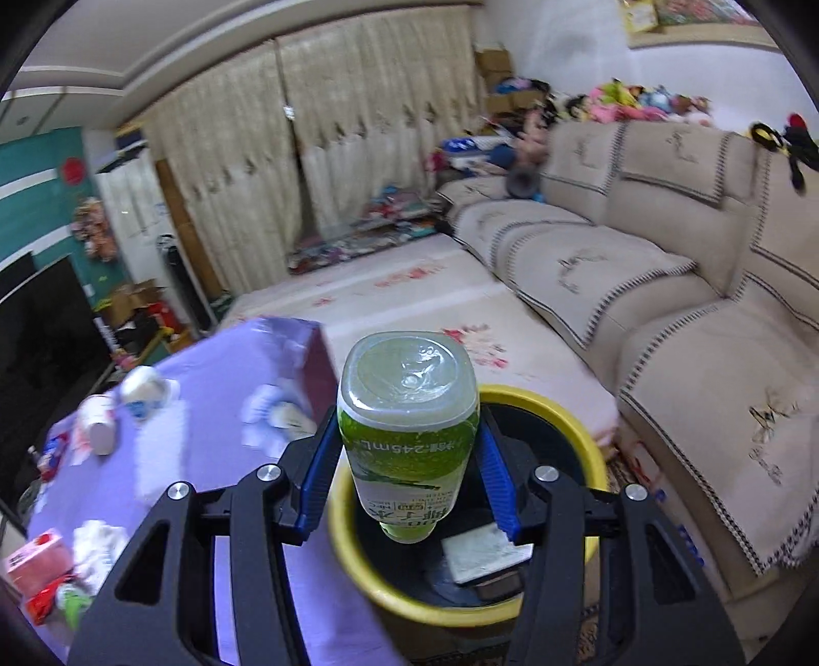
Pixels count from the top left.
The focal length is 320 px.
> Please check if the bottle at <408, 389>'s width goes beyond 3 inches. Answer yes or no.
No.
